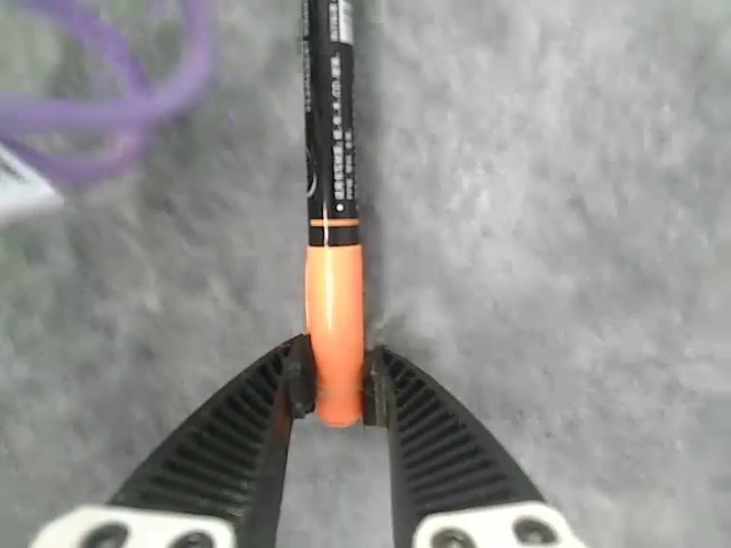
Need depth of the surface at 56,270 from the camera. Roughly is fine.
The distance between the camera and the surface at 56,270 comes out to 12 cm.

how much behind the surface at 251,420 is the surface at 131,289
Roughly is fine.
From the viewpoint, the surface at 131,289 is farther than the surface at 251,420 by approximately 3 cm.

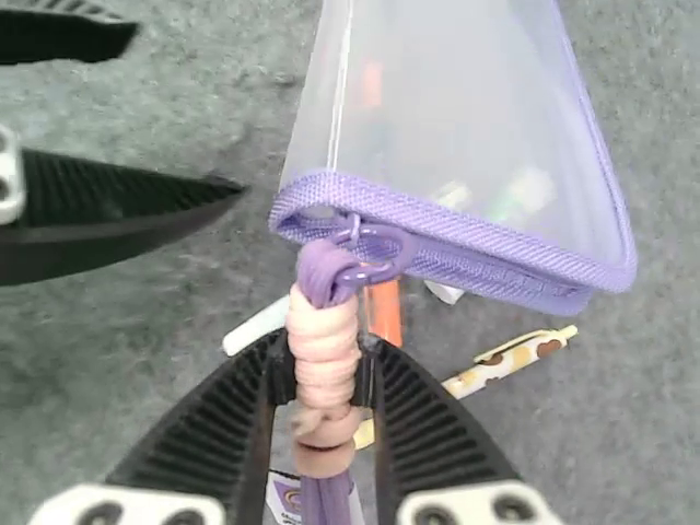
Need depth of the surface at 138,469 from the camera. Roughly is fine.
The distance between the camera and the surface at 138,469 comes out to 8 cm.

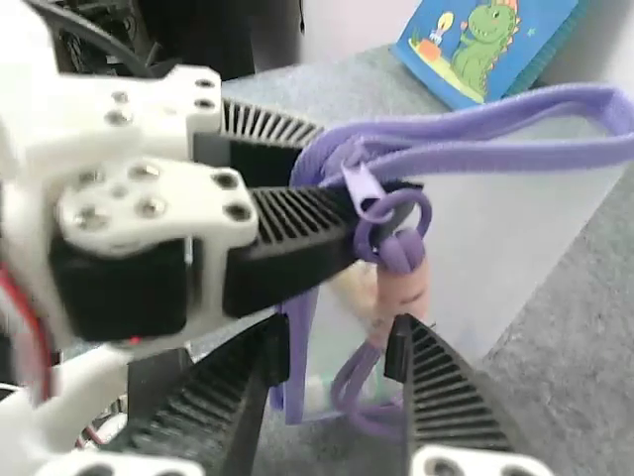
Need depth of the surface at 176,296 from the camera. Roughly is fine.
The distance between the camera and the surface at 176,296 comes out to 10 cm.

